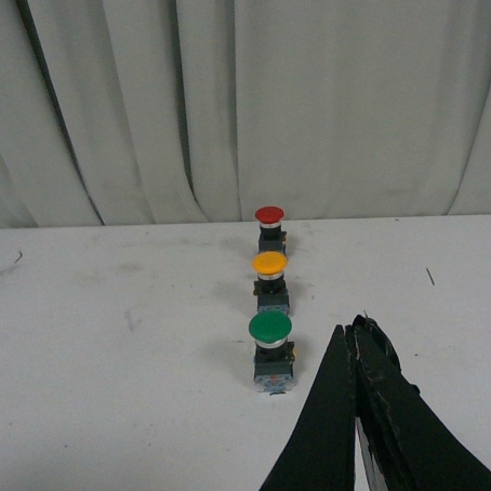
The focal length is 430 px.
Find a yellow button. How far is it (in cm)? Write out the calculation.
Position in the image: (270, 263)
Opposite edges: (253, 263), (286, 263)
Size in the image = 286 - 253 = 33 px
Physical size: about 3.5 cm
Distance from the camera = focal length * physical size / size in the image = 430 * 3.5 / 33 = 45.6 cm
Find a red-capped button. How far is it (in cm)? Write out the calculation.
Position in the image: (268, 214)
Opposite edges: (255, 215), (283, 215)
Size in the image = 283 - 255 = 28 px
Physical size: about 3.7 cm
Distance from the camera = focal length * physical size / size in the image = 430 * 3.7 / 28 = 56.8 cm
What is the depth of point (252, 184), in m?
0.66
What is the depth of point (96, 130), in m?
0.60
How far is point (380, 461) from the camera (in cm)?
7.4
